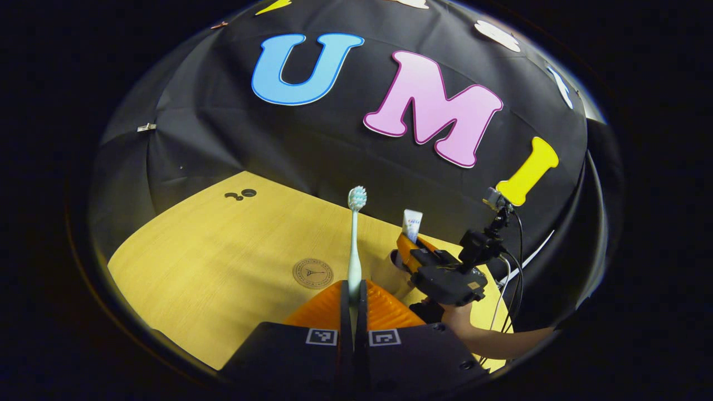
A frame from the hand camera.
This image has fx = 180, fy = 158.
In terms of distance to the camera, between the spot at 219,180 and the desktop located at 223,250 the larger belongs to the spot at 219,180.
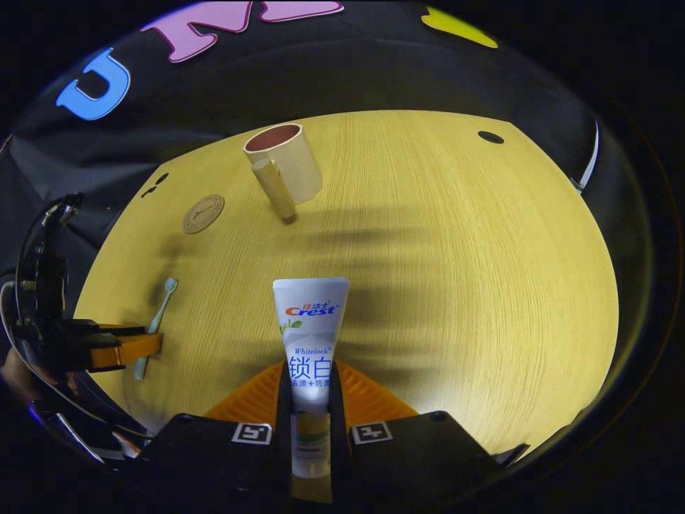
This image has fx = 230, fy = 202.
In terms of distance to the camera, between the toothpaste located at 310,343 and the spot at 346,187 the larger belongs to the spot at 346,187.
